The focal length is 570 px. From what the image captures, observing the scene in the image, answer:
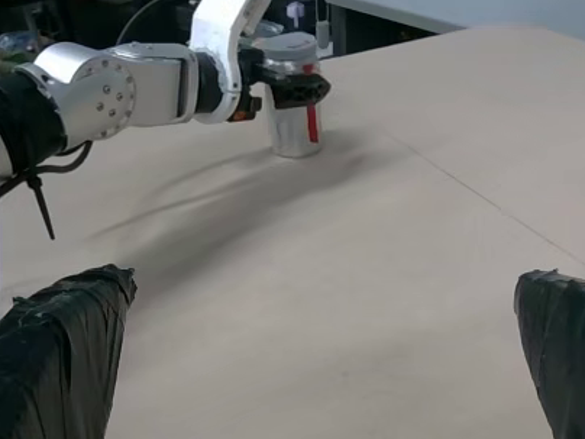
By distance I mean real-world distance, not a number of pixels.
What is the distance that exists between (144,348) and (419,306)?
0.564 feet

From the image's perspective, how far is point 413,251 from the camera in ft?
1.350

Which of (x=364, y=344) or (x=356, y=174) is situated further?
(x=356, y=174)

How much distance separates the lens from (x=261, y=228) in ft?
1.444

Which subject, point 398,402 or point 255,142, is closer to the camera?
point 398,402

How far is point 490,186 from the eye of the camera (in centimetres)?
48.1

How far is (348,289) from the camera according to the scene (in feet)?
1.243

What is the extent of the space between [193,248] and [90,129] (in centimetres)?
11.4

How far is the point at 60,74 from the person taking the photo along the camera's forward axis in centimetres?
34.2

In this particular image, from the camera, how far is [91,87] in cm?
35.2

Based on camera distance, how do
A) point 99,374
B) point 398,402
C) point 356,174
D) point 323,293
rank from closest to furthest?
point 99,374
point 398,402
point 323,293
point 356,174

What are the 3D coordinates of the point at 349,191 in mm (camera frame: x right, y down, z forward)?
(47, -23, 482)

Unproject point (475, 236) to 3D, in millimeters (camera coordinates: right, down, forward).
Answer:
(133, 13, 423)

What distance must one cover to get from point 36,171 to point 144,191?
15.6cm

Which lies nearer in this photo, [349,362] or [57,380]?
[57,380]

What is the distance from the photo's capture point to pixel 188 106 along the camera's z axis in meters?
0.425

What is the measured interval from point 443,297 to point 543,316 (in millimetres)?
282

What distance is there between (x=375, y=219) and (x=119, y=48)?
0.734ft

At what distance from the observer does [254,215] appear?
17.98 inches

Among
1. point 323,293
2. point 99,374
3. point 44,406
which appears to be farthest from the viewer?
point 323,293

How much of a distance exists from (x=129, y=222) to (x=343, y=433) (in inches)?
10.04

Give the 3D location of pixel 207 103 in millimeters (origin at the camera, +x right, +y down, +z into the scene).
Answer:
(-65, -89, 438)

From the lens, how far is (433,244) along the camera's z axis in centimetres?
41.8
